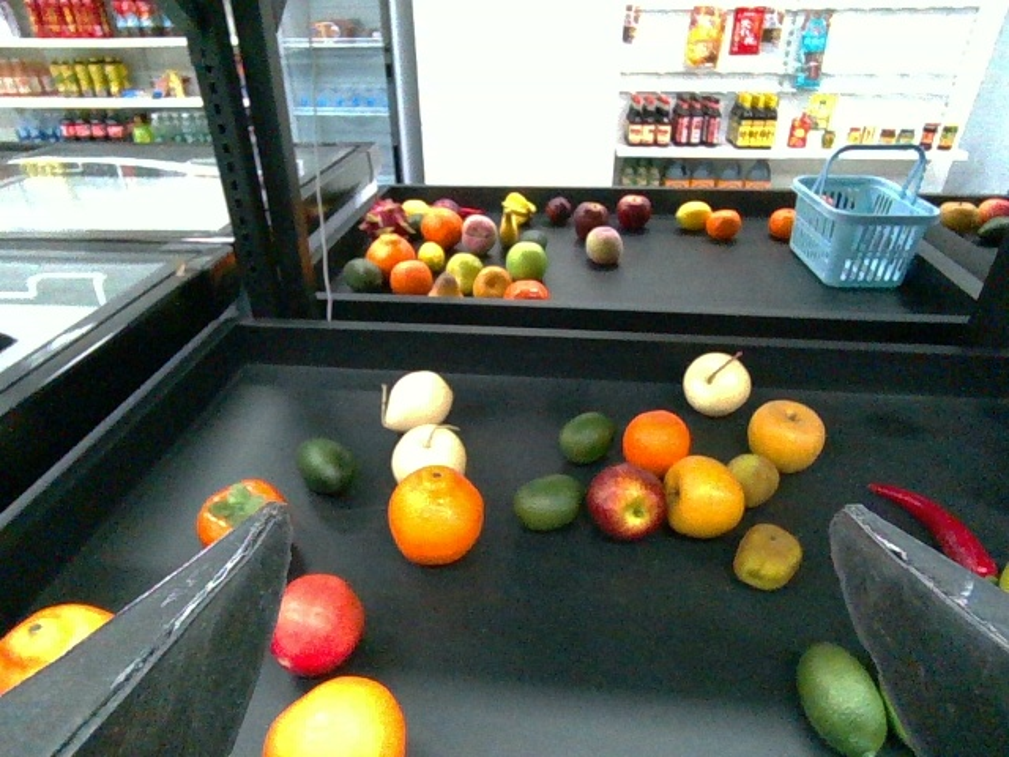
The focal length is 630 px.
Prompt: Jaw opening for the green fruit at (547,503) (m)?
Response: 0.056 m

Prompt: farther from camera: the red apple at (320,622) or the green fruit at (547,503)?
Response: the green fruit

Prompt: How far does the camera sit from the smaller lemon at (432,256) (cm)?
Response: 132.6 cm

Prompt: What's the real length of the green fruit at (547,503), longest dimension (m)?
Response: 0.079 m

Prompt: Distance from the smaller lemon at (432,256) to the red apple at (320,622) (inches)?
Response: 37.3 in

